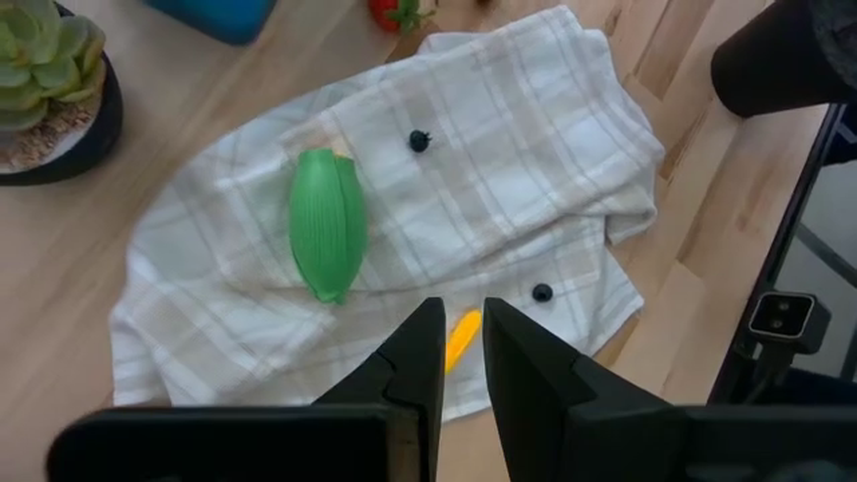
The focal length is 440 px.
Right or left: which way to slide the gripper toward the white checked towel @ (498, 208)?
Right.
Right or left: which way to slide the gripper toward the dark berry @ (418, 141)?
Left.
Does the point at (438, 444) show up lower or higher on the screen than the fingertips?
Lower.
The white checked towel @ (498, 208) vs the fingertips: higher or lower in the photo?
Higher.
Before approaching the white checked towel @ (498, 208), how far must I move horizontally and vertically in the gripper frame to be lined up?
Right: 4.0 cm / down: 3.0 cm.
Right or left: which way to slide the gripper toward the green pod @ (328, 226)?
Left.
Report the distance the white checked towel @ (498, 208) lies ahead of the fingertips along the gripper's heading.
Roughly 22.1 cm.
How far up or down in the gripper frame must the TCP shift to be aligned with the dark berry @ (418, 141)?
Up: 2.0 cm.
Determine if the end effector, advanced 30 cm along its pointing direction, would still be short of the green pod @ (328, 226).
No.
